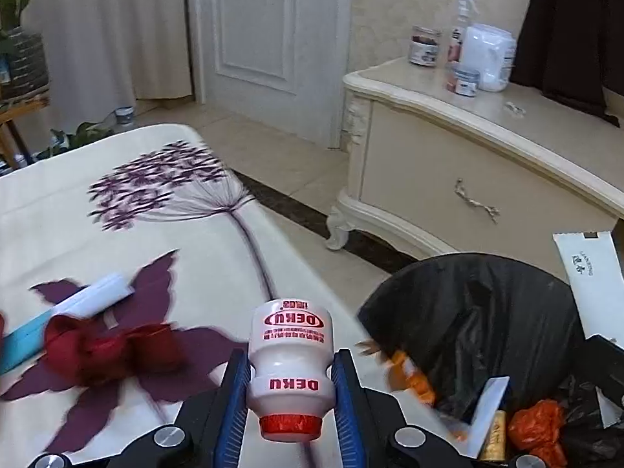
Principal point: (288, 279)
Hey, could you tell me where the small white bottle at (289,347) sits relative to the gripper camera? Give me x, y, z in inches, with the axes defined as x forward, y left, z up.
(4.2, 0.0, -0.9)
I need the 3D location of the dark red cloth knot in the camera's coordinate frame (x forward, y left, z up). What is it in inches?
(6.1, 3.6, -1.6)
